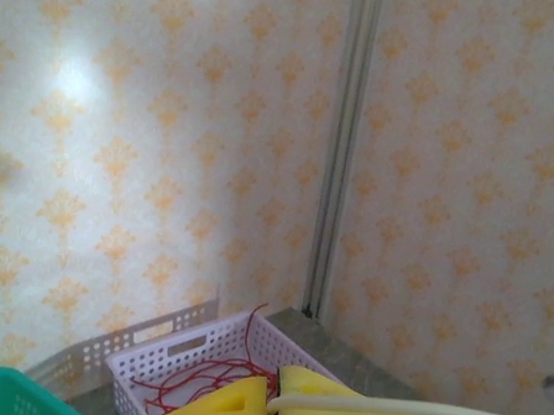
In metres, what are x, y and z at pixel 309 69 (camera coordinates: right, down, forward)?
(0.053, -0.225, 0.797)

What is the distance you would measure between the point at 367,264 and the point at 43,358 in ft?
1.831

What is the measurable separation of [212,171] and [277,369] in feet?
1.072

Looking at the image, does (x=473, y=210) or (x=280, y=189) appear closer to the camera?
(x=473, y=210)

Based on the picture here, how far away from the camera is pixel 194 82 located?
2.182 feet

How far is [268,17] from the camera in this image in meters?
0.709

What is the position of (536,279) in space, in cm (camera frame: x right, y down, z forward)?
(36.9, 10.3, 68.7)

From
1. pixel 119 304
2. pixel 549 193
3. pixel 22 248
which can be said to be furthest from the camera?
pixel 119 304

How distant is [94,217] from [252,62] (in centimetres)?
31.6

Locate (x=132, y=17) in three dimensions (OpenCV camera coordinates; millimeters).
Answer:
(-171, -226, 579)

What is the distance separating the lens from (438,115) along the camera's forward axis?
75.8cm

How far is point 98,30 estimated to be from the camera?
0.558 meters

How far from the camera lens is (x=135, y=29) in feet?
1.924

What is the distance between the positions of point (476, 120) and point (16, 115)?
60.8 centimetres

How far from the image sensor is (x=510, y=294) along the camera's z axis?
71.7 cm

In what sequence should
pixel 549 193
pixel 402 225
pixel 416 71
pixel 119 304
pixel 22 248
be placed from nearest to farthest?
pixel 22 248, pixel 549 193, pixel 119 304, pixel 416 71, pixel 402 225

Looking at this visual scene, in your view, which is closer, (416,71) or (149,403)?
(149,403)

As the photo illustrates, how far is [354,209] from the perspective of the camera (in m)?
0.910

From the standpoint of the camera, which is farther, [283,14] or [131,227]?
[283,14]

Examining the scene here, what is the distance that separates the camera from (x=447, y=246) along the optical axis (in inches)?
30.79

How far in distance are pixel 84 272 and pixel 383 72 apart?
0.564 m

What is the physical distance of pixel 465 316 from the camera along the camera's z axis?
77.6 cm

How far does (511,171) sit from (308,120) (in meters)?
0.330
